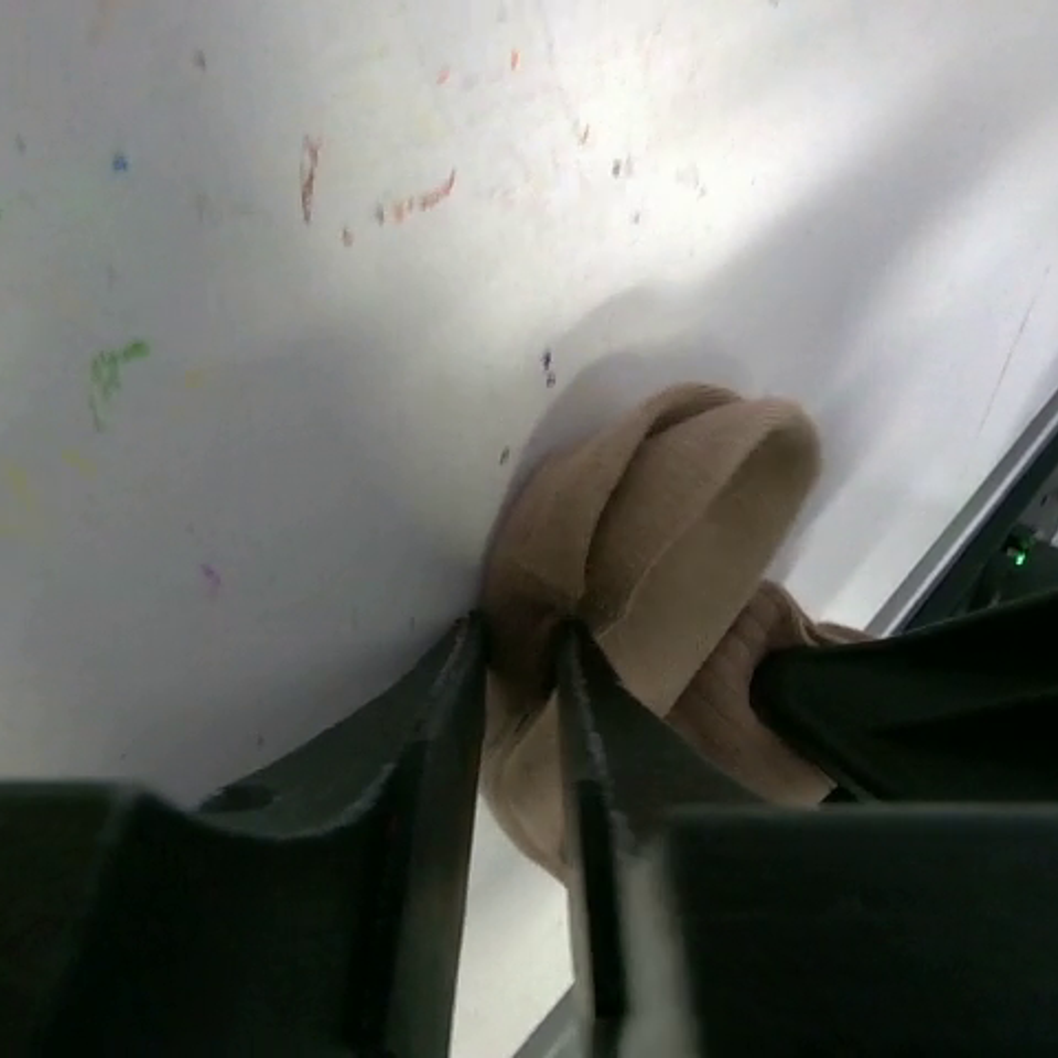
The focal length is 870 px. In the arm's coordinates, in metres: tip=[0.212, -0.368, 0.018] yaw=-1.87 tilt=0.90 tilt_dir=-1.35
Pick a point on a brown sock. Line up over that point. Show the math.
Brown sock: pixel (646, 530)
Where the gripper would land: (518, 637)
Error right in the image ~ 0.017 m
Error up in the image ~ 0.019 m
Image right, in the arm's axes = (cos(yaw), sin(yaw)) = (cos(-1.87), sin(-1.87)) = (-0.295, -0.956)
Image up, in the arm's axes = (-sin(yaw), cos(yaw)) = (0.956, -0.295)
Move = error right * image right + error up * image up = 0.017 * (-0.295, -0.956) + 0.019 * (0.956, -0.295) = (0.013, -0.022) m
New position = tip + move = (0.212, -0.368) + (0.013, -0.022) = (0.225, -0.390) m
Distance to move = sqrt(0.013**2 + (-0.022)**2) = 0.026 m
Lined up to begin with (within 0.02 m)? 0.026 >= 0.02, so no
